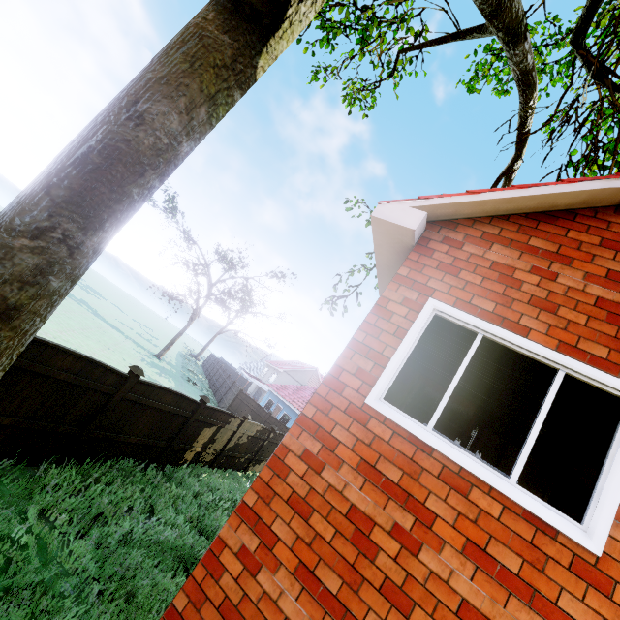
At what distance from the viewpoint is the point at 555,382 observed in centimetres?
288

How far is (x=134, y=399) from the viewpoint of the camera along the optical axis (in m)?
7.50

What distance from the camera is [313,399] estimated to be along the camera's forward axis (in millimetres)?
3348

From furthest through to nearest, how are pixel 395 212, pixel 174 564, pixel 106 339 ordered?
pixel 106 339, pixel 174 564, pixel 395 212

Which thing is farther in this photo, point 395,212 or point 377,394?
point 395,212

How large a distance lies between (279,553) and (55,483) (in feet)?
20.1

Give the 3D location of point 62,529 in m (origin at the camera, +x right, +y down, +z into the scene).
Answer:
(-4.26, 3.78, 5.34)

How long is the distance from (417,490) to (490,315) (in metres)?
1.91

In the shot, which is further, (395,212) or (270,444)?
(270,444)

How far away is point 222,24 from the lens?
81.4 inches

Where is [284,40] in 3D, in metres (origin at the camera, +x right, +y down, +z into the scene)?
(-0.19, -2.05, 2.35)

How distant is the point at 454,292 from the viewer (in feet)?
11.6

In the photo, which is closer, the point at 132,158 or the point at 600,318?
the point at 132,158

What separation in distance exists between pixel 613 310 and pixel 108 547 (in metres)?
8.42

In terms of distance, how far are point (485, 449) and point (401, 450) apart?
20.9 ft

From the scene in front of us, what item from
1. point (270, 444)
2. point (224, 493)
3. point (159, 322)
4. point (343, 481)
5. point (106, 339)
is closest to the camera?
point (343, 481)

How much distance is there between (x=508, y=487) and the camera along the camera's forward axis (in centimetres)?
258

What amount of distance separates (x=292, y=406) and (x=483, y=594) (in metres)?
23.9

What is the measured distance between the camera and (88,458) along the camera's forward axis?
23.7 feet

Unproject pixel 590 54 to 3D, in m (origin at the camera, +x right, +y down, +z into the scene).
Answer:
(2.98, -2.71, 3.29)

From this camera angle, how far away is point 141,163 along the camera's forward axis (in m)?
1.98

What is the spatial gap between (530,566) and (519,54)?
18.9ft

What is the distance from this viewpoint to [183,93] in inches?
78.7
